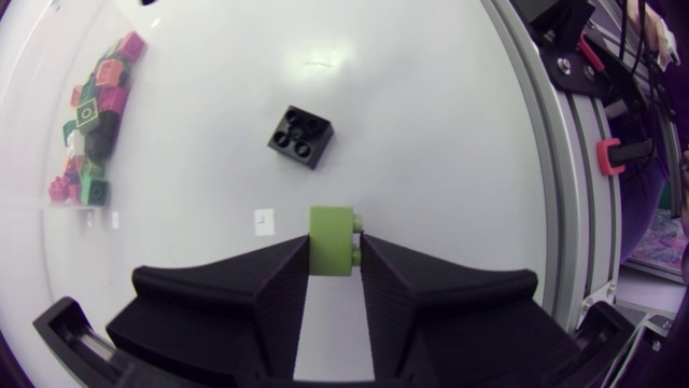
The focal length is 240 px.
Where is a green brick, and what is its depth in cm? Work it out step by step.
Position in the image: (331, 233)
Edge pixels: (335, 206), (335, 276)
Span in the image = 276 − 206 = 70 px
Physical span ≈ 3.2 cm
Distance = focal length × physical span ÷ span in the image = 240 × 3.2 ÷ 70 = 11.0 cm
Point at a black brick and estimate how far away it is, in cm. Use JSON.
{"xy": [299, 137], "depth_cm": 15.3}
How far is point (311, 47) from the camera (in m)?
0.185
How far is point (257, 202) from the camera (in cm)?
16.9
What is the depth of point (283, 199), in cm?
16.7
